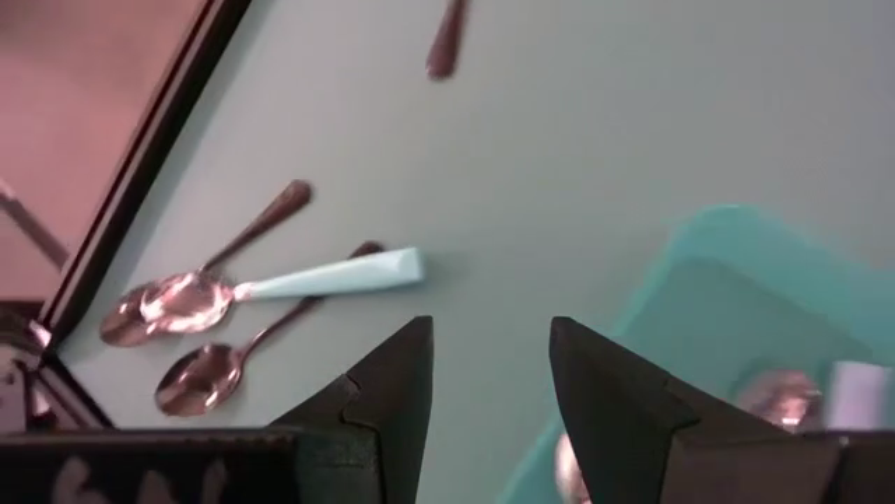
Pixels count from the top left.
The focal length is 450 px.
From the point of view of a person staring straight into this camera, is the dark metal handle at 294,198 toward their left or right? Right.
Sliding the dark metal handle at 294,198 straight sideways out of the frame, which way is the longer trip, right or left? Right.
